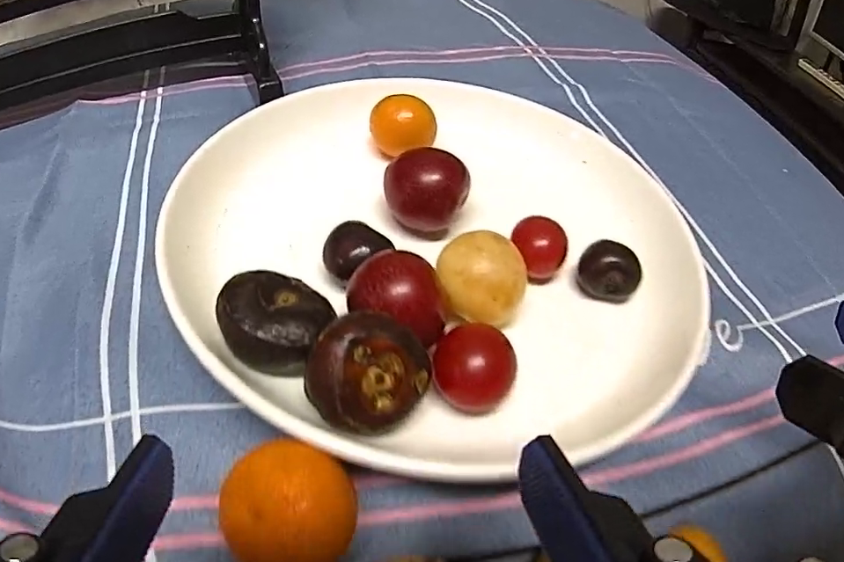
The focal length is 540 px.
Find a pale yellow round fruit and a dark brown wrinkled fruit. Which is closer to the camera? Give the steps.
Pale yellow round fruit: pixel (481, 278), depth: about 20.5 cm
Dark brown wrinkled fruit: pixel (367, 370), depth: about 17.3 cm
Depths: 17.3 < 20.5
Answer: dark brown wrinkled fruit
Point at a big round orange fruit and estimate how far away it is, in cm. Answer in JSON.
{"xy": [288, 507], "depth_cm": 14.7}
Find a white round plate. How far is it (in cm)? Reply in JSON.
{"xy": [653, 408], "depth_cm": 16.6}
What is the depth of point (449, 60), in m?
0.385
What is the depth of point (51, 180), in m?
0.301
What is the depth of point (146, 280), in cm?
24.7
